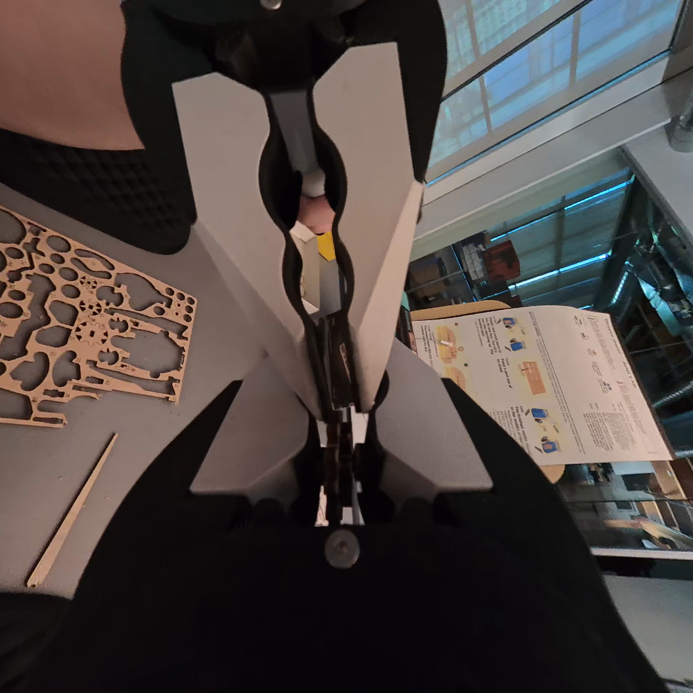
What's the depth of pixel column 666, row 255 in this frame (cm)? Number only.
301.6
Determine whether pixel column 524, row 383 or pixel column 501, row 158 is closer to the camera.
pixel column 524, row 383
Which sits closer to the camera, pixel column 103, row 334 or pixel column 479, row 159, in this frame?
pixel column 103, row 334
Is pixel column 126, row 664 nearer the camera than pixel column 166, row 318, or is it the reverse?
pixel column 126, row 664
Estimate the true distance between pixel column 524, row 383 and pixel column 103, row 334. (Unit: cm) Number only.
59.0
